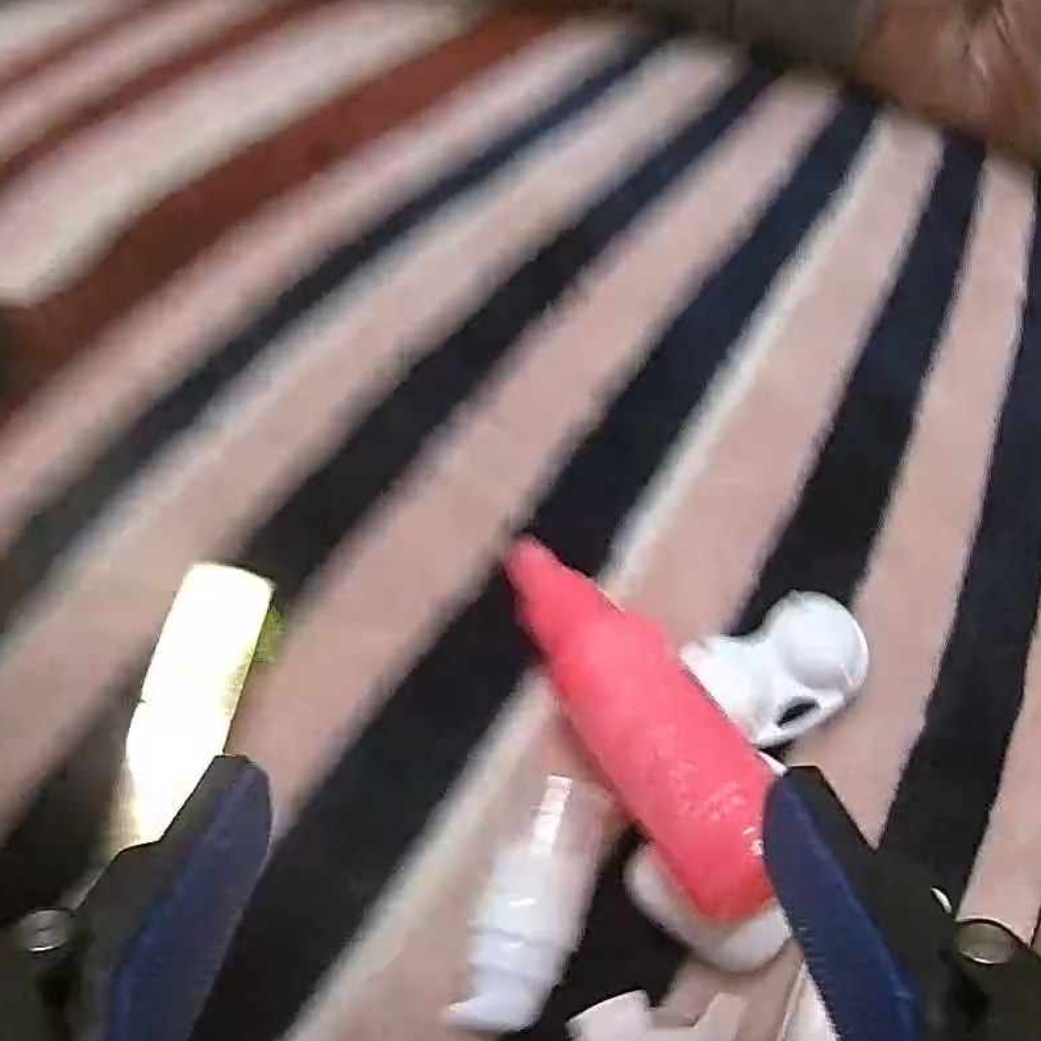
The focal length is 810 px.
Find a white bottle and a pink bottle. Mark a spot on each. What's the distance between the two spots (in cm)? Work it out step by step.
White bottle: at (527, 920), depth: about 17.1 cm
Pink bottle: at (688, 778), depth: about 16.6 cm
Gap across the image: about 4.9 cm
Depth gap = 17.1 - 16.6 = 0.5 cm
Total distance = sqrt(gap across the image^2 + depth gap^2) = sqrt(4.9^2 + 0.5^2) = 4.9 cm
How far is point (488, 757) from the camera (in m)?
0.206
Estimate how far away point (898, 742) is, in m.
0.210
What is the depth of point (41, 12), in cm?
49.8
